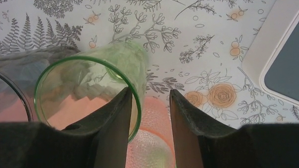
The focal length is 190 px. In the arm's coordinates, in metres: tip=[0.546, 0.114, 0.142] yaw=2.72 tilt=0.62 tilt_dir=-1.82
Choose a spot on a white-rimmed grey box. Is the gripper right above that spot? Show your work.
White-rimmed grey box: pixel (289, 58)
Spot straight below the gripper: (163, 57)
Offset right in the picture ≈ 0.134 m
Offset up in the picture ≈ 0.015 m
Picture right, in the arm's axes = (cos(yaw), sin(yaw)) = (cos(2.72), sin(2.72)) = (-0.912, 0.409)
Picture up, in the arm's axes = (-sin(yaw), cos(yaw)) = (-0.409, -0.912)
Move = offset right × picture right + offset up × picture up = 0.134 × (-0.912, 0.409) + 0.015 × (-0.409, -0.912) = (-0.128, 0.041) m
Target = tip + move = (0.546, 0.114) + (-0.128, 0.041) = (0.418, 0.155) m
Distance to move = √((-0.128)² + 0.041²) = 0.134 m
Lined up (within 0.02 m)? 0.134 ≥ 0.02, so no
